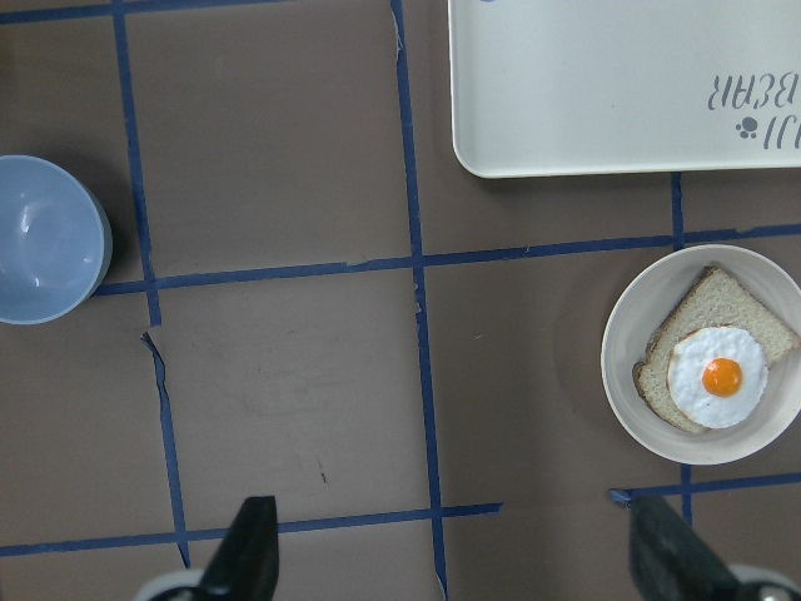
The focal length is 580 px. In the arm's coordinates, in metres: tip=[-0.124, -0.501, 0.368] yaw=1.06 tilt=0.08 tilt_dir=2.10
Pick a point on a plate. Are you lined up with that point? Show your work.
Plate: at (643, 306)
Going straight down, the gripper lands at: (405, 346)
Offset right in the picture ≈ 0.216 m
Offset up in the picture ≈ 0.033 m
Picture right, in the arm's axes = (cos(yaw), sin(yaw)) = (cos(1.06), sin(1.06)) = (0.489, 0.872)
Picture up, in the arm's axes = (-sin(yaw), cos(yaw)) = (-0.872, 0.489)
Move = offset right × picture right + offset up × picture up = 0.216 × (0.489, 0.872) + 0.033 × (-0.872, 0.489) = (0.077, 0.204) m
Goal = tip + move = (-0.124, -0.501) + (0.077, 0.204) = (-0.047, -0.297) m
Distance to move = √(0.077² + 0.204²) = 0.218 m
Lined up (within 0.02 m)? 0.218 ≥ 0.02, so no
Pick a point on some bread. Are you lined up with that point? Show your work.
Bread: at (716, 301)
Going straight down, the gripper lands at: (405, 346)
Offset right in the picture ≈ 0.275 m
Offset up in the picture ≈ 0.037 m
Picture right, in the arm's axes = (cos(yaw), sin(yaw)) = (cos(1.06), sin(1.06)) = (0.489, 0.872)
Picture up, in the arm's axes = (-sin(yaw), cos(yaw)) = (-0.872, 0.489)
Move = offset right × picture right + offset up × picture up = 0.275 × (0.489, 0.872) + 0.037 × (-0.872, 0.489) = (0.102, 0.258) m
Goal = tip + move = (-0.124, -0.501) + (0.102, 0.258) = (-0.022, -0.243) m
Distance to move = √(0.102² + 0.258²) = 0.277 m
Lined up (within 0.02 m)? 0.277 ≥ 0.02, so no
